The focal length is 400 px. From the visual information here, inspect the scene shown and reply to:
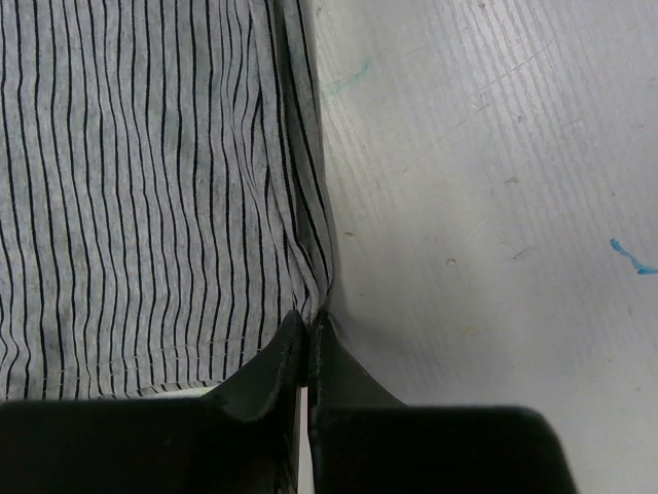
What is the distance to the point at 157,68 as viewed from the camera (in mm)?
140

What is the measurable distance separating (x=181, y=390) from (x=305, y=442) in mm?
132

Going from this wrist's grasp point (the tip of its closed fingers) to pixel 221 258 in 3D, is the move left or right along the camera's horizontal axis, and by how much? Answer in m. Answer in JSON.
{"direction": "left", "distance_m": 0.034}

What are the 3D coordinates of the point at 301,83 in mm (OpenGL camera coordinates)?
(-11, 56, -134)

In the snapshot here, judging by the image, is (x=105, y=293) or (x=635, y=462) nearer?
(x=635, y=462)

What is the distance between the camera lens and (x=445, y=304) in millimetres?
138

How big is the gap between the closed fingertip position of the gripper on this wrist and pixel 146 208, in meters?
0.074

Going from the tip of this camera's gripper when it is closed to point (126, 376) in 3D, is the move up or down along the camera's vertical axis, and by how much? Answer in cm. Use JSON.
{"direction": "down", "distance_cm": 2.6}

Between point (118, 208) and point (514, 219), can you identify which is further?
point (118, 208)

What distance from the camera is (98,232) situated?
0.500 feet

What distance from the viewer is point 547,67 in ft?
0.389

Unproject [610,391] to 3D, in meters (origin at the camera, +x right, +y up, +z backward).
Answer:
(0.089, -0.046, -0.129)

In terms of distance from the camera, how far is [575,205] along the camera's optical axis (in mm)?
122

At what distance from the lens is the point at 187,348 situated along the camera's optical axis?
0.509 feet

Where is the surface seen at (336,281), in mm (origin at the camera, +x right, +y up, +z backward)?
(0, -11, -146)

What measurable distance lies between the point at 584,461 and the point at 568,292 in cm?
6.0

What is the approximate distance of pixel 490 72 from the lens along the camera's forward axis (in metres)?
0.122

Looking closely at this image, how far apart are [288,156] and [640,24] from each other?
109 millimetres

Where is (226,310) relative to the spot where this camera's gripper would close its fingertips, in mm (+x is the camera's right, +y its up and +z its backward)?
(-33, 2, -1)

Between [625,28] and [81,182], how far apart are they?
0.608 ft

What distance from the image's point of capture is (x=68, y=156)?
14.8 centimetres

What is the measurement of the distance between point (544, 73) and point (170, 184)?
0.129m

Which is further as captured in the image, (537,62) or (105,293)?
(105,293)

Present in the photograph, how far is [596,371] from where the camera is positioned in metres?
0.129

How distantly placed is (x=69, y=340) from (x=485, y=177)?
169 mm
